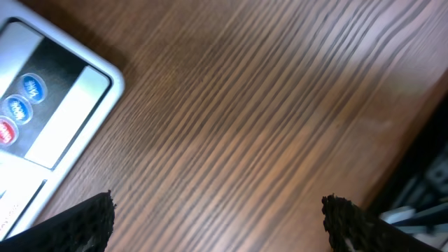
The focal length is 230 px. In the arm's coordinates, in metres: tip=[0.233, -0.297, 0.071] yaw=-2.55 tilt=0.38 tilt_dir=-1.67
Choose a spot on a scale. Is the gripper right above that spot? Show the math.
Scale: pixel (63, 85)
Where the gripper would land: (196, 152)
Offset right in the picture ≈ -0.077 m
Offset up in the picture ≈ 0.050 m
Picture right, in the arm's axes = (cos(yaw), sin(yaw)) = (cos(-2.55), sin(-2.55)) = (-0.830, -0.558)
Picture up, in the arm's axes = (-sin(yaw), cos(yaw)) = (0.558, -0.830)
Move = offset right × picture right + offset up × picture up = -0.077 × (-0.830, -0.558) + 0.050 × (0.558, -0.830) = (0.092, 0.001) m
New position = tip + move = (0.233, -0.297) + (0.092, 0.001) = (0.325, -0.296) m
Distance to move = √(0.092² + 0.001²) = 0.092 m
Lined up (within 0.02 m)? 0.092 ≥ 0.02, so no
